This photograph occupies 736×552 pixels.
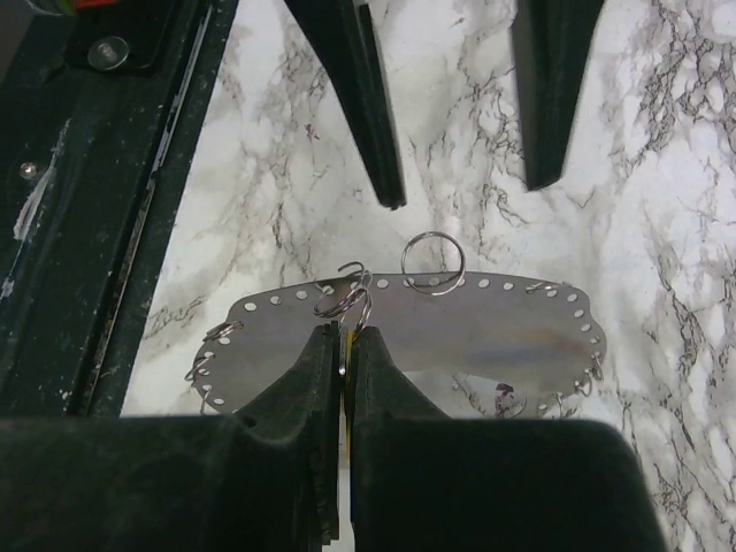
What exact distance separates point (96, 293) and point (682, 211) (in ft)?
1.18

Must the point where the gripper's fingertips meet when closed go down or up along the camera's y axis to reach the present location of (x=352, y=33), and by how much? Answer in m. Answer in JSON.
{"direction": "up", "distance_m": 0.070}

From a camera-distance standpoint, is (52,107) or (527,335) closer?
(527,335)

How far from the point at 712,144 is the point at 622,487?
330 millimetres

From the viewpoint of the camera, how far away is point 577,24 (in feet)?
0.29

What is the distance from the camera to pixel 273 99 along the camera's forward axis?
1.015ft

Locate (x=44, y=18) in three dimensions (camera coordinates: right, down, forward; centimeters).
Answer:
(-25.1, -20.0, 34.3)

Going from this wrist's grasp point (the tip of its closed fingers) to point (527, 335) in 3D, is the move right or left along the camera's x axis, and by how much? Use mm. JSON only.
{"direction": "right", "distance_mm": 67}

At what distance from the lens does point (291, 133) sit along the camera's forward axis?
299mm

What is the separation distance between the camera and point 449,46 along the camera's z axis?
31.4 centimetres

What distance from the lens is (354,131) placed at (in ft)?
0.35

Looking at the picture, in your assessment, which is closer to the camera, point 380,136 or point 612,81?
point 380,136

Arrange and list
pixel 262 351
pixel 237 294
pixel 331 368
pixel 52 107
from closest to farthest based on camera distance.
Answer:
1. pixel 331 368
2. pixel 262 351
3. pixel 237 294
4. pixel 52 107

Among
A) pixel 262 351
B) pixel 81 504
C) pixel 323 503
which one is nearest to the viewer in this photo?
pixel 81 504

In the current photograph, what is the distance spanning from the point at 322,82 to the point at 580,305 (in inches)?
9.09

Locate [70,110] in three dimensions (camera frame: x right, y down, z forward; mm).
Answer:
(-212, -119, 314)

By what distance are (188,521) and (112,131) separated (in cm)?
34.6

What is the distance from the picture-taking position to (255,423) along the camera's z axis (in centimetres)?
7.1

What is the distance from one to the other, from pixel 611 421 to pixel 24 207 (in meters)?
0.38

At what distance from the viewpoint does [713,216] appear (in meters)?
0.26

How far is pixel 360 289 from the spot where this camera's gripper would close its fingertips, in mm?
18

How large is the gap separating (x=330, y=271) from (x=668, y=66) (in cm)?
26.4

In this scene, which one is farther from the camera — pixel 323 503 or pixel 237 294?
pixel 237 294

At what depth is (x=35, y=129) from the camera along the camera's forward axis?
310 mm

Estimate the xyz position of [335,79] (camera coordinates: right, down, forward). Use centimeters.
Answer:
(-0.8, -4.4, 9.8)

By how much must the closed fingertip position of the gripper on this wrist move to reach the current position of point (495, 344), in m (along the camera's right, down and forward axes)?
(0.054, 0.006, 0.026)

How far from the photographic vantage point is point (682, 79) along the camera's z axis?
0.964 feet
